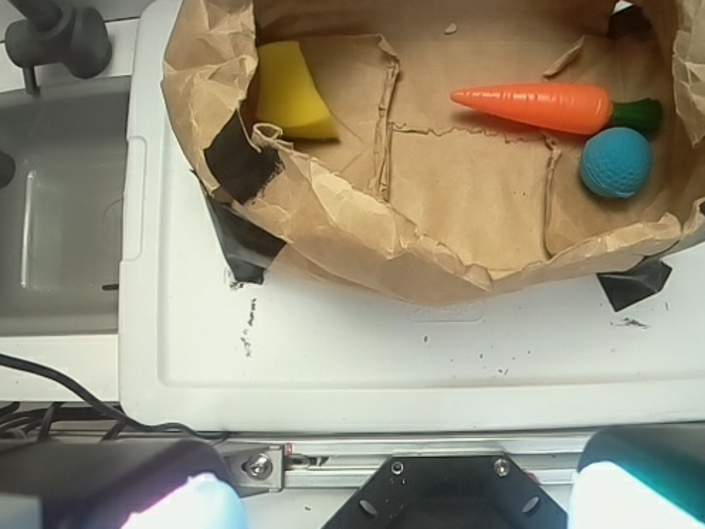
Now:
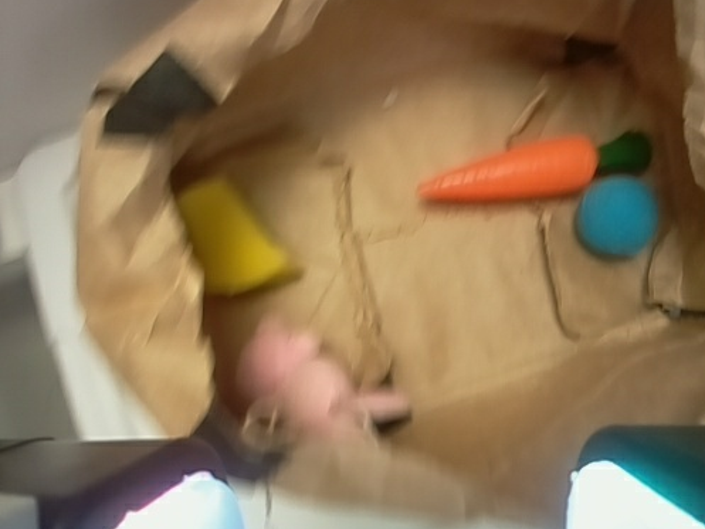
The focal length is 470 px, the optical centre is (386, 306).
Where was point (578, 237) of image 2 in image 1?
[579, 176]
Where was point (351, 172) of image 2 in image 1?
[402, 74]
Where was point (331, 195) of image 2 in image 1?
[381, 84]
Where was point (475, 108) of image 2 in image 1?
[521, 52]
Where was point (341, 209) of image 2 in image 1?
[385, 98]
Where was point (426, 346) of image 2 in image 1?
[422, 229]
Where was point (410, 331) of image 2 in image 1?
[413, 213]
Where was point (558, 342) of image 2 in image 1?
[538, 259]
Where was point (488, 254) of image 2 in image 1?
[498, 170]
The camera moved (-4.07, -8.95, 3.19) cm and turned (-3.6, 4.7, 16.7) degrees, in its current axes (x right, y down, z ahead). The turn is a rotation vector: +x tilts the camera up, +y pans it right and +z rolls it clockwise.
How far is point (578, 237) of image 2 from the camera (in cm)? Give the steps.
Same point in image 1: (579, 176)
Lens distortion: small
Corrected for the turn = (579, 176) rotated by (3.6, -4.7, -16.7) degrees = (491, 103)
Disparity in y = 103 - 237 = -134 px
Pixels from centre = 103 - 306 = -203 px
Depth = (focal length * move down - pixels from centre * move ahead) / disparity = (470 * (-8.95) - (-203) * 3.19) / (-134) = (-4206.5 - (-647.57)) / (-134) = -3558.93 / (-134) = 26.6 cm
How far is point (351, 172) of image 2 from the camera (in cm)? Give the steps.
Same point in image 1: (402, 74)
Lens distortion: small
Corrected for the turn = (402, 74) rotated by (3.6, -4.7, -16.7) degrees = (289, 46)
Disparity in y = 46 - 172 = -126 px
Pixels from centre = 46 - 306 = -260 px
Depth = (focal length * move down - pixels from centre * move ahead) / disparity = (470 * (-8.95) - (-260) * 3.19) / (-126) = (-4206.5 - (-829.4)) / (-126) = -3377.1 / (-126) = 26.8 cm
